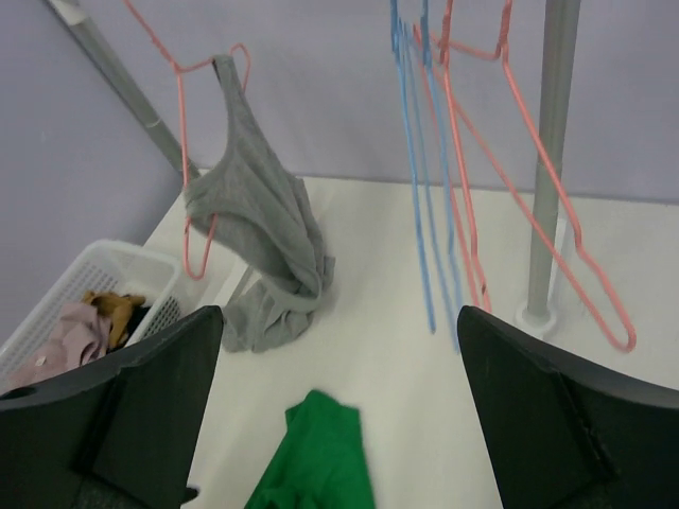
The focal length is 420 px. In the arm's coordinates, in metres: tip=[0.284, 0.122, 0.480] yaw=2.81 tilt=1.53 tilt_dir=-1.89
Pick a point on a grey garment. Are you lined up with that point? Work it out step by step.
Grey garment: pixel (267, 225)
Spot straight below the gripper: (448, 499)
Error right in the image ≈ -0.182 m
Error up in the image ≈ 0.316 m
Image right, in the arm's axes = (cos(yaw), sin(yaw)) = (cos(2.81), sin(2.81)) = (-0.946, 0.326)
Image up, in the arm's axes = (-sin(yaw), cos(yaw)) = (-0.326, -0.946)
Move = error right × image right + error up × image up = -0.182 × (-0.946, 0.326) + 0.316 × (-0.326, -0.946) = (0.069, -0.358) m
Target = tip + move = (0.284, 0.122) + (0.069, -0.358) = (0.353, -0.236) m
Length of the move = √(0.069² + (-0.358)²) = 0.365 m
Lined up (within 0.02 m)? 0.365 ≥ 0.02, so no
